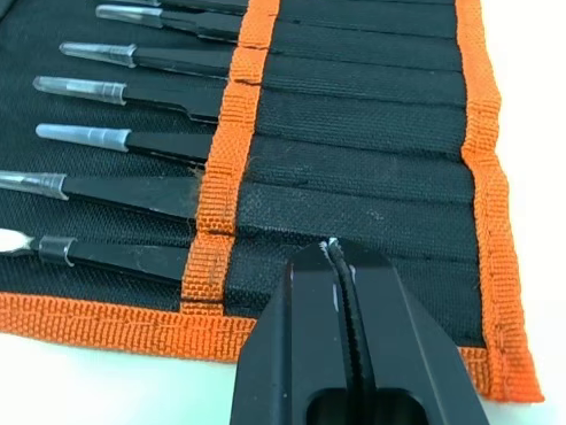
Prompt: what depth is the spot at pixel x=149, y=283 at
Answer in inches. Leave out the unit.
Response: 4.0

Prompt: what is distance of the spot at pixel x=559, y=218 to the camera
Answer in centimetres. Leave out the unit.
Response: 11.1

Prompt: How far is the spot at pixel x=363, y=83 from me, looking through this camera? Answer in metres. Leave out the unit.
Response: 0.130

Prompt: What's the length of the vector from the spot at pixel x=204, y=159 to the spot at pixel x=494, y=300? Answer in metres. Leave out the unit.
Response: 0.077

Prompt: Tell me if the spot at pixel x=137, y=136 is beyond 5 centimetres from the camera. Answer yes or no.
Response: Yes

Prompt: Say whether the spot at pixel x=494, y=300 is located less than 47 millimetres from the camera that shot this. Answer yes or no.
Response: No

